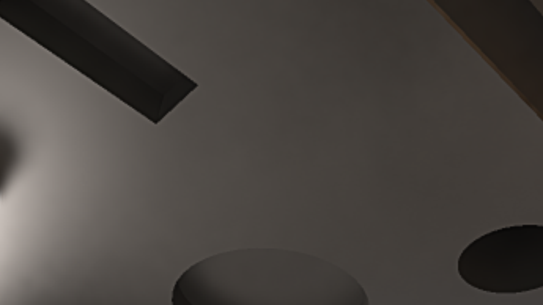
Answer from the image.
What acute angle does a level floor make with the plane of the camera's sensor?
43°
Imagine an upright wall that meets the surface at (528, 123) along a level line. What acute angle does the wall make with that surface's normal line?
0°
